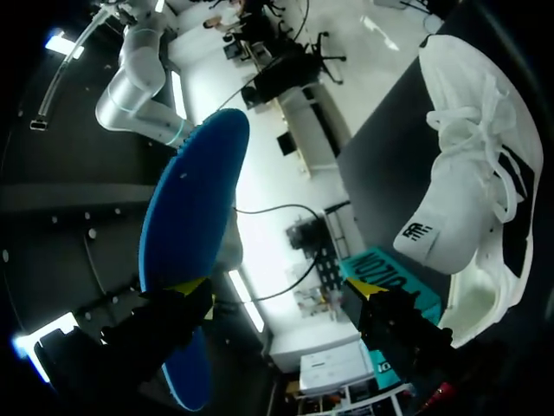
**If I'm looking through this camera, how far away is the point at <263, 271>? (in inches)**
130.0 in

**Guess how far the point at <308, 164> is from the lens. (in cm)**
303.5 cm

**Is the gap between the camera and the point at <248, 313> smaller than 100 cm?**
no

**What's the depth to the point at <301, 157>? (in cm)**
250.2 cm

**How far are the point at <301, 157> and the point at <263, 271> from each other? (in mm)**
2139 mm

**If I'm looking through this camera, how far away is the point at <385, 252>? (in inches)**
20.5 in

